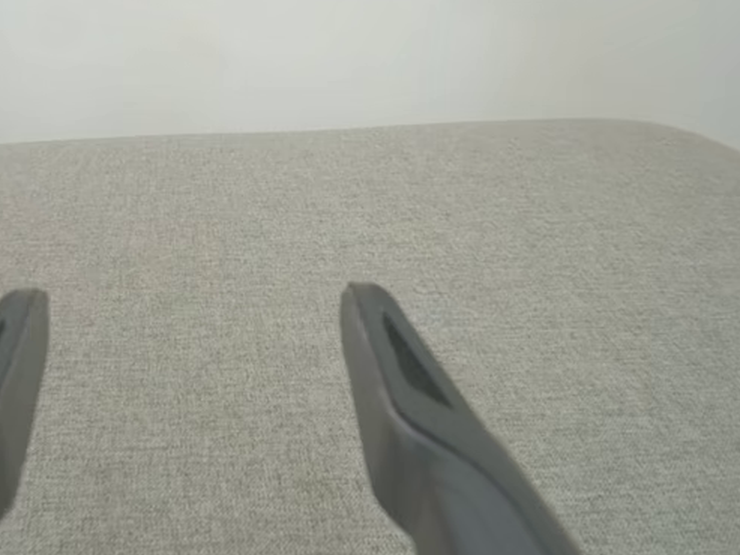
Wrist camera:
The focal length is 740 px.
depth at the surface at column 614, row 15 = 25 inches.
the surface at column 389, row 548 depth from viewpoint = 8 inches.
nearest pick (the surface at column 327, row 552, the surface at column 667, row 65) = The surface at column 327, row 552.
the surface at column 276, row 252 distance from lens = 12 inches.
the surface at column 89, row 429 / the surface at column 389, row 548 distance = 4 inches.
